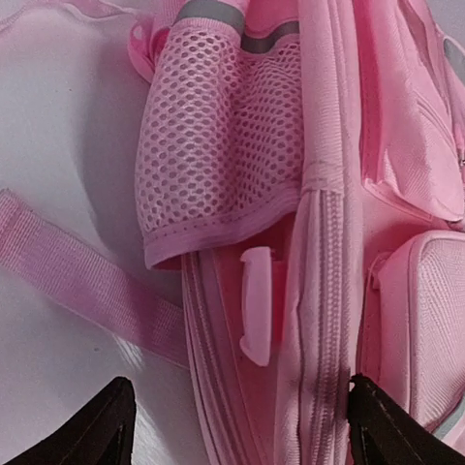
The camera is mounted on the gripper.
Would tapping the strap near 26,244 from the left move it closer to the middle of the image? yes
Looking through the wrist camera, on which side of the gripper would you find the strap near 26,244: right or left? left
